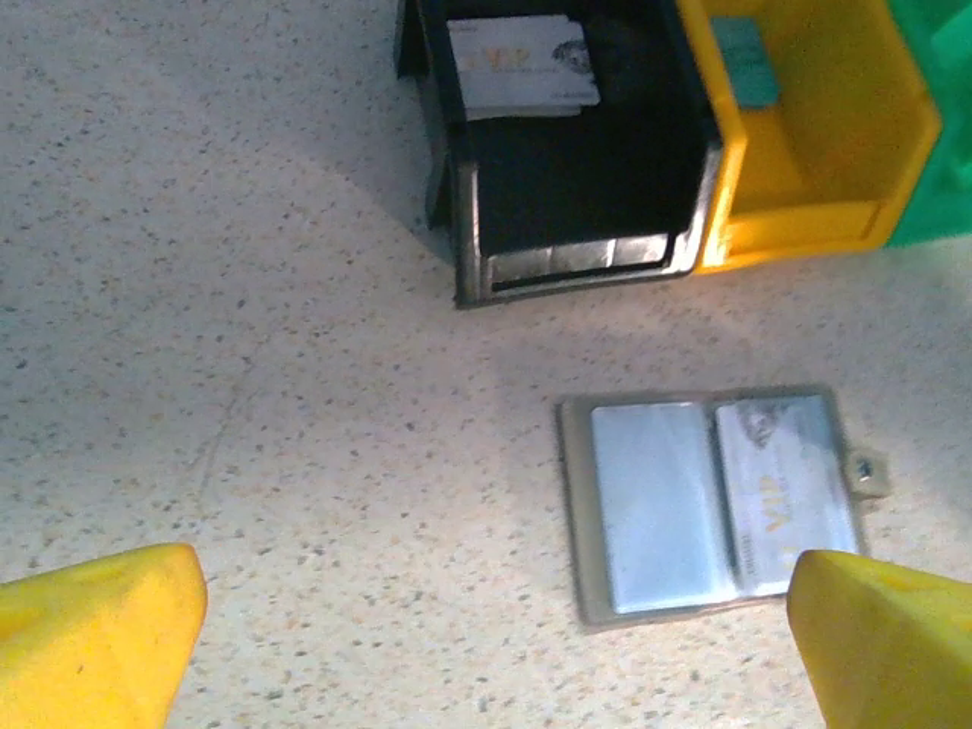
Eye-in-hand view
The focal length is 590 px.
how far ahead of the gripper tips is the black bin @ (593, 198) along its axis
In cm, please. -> 25.8 cm
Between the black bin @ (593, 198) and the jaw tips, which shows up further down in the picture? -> The jaw tips
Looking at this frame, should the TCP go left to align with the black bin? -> No
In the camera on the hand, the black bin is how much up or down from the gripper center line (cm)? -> 0.7 cm up
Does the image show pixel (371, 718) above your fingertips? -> No
